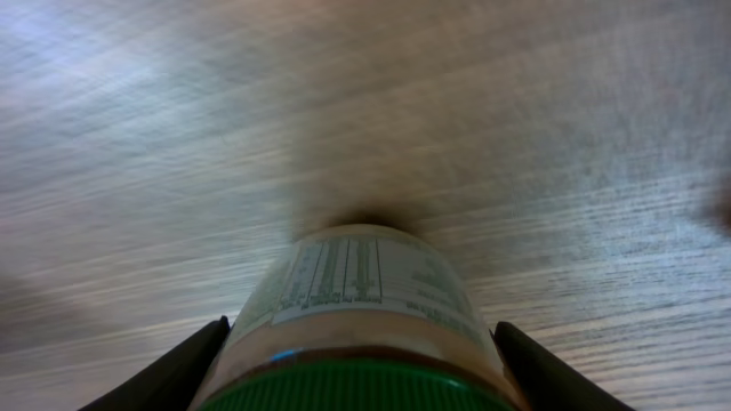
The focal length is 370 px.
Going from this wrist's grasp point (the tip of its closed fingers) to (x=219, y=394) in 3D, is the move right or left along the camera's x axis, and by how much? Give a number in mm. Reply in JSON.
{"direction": "left", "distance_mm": 22}

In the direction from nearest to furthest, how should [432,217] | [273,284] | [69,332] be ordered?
[273,284], [432,217], [69,332]

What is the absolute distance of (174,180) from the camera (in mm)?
121

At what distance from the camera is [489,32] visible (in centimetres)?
9.6

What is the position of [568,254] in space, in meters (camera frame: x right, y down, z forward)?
(0.067, 0.016, 0.120)

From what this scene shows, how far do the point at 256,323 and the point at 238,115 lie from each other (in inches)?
2.56

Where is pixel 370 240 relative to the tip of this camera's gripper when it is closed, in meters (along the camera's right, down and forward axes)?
(0.002, -0.026, 0.001)

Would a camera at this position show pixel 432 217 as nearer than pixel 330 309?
No

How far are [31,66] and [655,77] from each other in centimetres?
17.6

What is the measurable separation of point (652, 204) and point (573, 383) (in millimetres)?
77

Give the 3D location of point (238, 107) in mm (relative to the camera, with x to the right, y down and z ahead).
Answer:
(-37, -29, 109)

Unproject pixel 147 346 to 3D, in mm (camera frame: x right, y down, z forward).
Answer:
(-90, 60, 154)

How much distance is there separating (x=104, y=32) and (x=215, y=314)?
10.1cm

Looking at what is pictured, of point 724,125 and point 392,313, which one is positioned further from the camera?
point 724,125

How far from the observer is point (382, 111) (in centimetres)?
10.6

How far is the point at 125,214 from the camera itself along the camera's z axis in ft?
0.420

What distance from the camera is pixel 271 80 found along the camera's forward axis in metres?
0.105

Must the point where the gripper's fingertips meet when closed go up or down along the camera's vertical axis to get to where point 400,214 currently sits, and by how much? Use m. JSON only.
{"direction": "up", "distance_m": 0.032}

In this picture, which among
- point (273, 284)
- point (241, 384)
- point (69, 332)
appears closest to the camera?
point (241, 384)

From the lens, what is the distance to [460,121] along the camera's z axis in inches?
4.16

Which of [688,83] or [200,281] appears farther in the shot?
[200,281]

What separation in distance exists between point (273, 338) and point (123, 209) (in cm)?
9.4

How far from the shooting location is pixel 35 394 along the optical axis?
17.3 cm

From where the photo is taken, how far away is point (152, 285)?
140 millimetres

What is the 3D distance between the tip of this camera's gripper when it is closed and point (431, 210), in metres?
0.046

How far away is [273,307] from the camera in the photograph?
7.5 centimetres

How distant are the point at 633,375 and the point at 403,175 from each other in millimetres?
119
